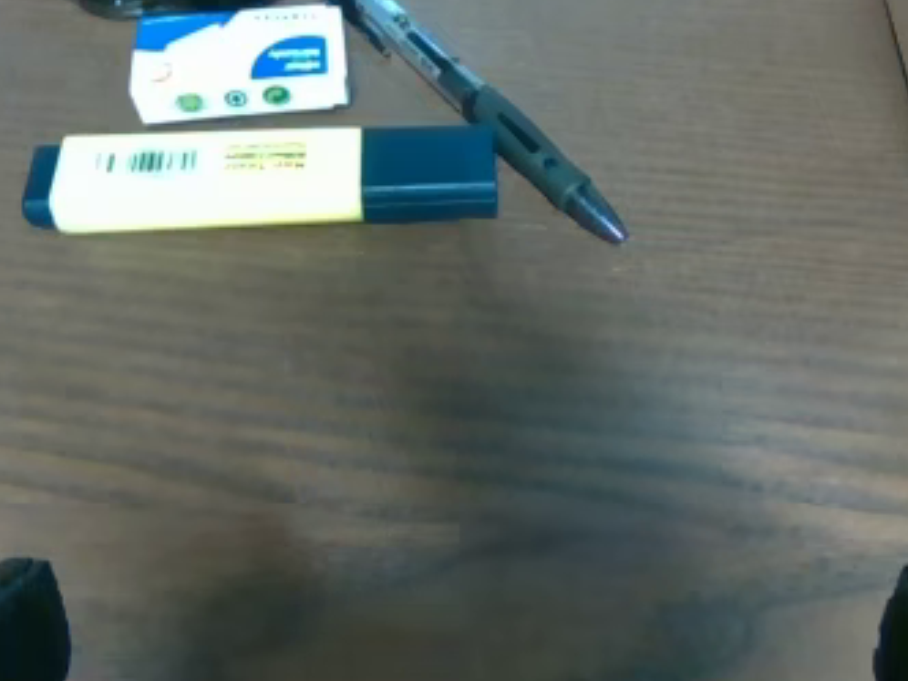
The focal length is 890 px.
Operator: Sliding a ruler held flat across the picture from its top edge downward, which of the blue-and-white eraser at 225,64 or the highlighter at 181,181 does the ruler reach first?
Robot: the blue-and-white eraser
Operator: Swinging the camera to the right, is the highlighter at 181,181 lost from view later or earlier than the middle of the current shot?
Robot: earlier
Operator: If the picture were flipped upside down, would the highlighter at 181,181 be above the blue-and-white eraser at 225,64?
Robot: yes
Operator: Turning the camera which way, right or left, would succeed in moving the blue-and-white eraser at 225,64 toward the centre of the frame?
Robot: left
